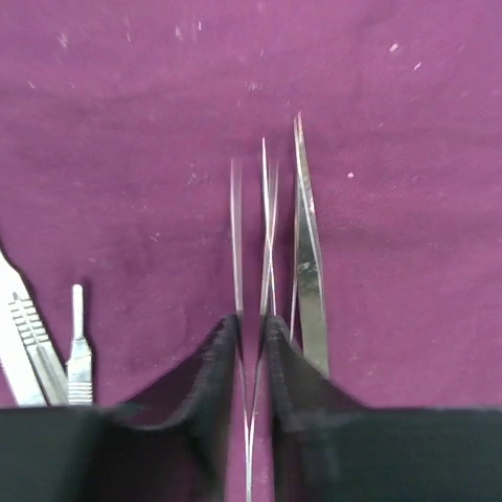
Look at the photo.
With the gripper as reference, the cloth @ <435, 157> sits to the right.
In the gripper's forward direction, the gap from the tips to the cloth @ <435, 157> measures 5 centimetres.
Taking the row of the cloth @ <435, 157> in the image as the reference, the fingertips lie below it.
